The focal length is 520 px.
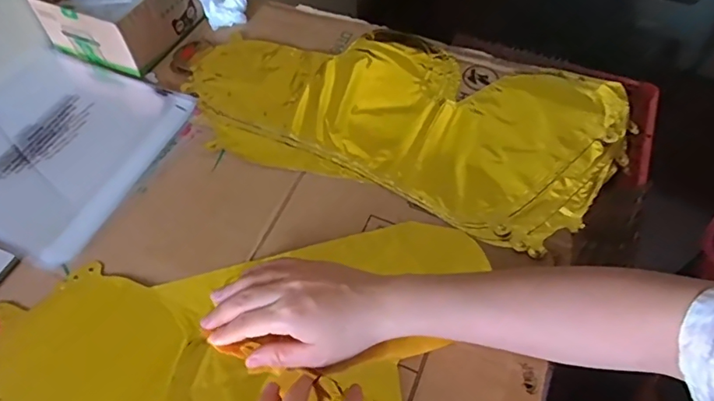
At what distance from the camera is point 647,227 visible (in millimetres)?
1937

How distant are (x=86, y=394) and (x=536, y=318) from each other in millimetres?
325

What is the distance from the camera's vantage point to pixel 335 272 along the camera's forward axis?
406mm

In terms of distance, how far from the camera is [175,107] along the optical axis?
536 mm

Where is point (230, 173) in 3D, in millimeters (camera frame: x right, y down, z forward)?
(-120, -26, 494)

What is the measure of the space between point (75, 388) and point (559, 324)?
1.142ft

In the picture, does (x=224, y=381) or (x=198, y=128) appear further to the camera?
(x=198, y=128)

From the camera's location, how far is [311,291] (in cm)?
37.8

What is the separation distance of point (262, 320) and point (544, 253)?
0.242 m

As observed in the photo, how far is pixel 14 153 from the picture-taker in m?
0.497

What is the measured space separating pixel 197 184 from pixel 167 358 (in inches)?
6.57

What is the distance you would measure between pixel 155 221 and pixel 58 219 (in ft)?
0.274

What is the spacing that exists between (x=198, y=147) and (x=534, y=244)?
12.85 inches

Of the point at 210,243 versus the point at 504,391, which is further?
the point at 210,243

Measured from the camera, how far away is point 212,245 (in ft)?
1.492

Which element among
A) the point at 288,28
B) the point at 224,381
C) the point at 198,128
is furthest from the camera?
the point at 288,28

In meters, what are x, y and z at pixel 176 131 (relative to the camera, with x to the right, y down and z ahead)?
(-0.184, -0.070, 0.524)

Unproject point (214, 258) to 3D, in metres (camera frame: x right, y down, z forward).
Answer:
(-0.123, 0.049, 0.447)

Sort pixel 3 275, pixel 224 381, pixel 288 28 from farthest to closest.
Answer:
1. pixel 288 28
2. pixel 3 275
3. pixel 224 381

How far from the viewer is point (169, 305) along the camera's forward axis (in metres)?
0.418

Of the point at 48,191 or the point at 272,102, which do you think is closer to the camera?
the point at 48,191

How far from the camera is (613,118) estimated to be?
0.543m

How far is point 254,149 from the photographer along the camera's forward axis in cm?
50.5
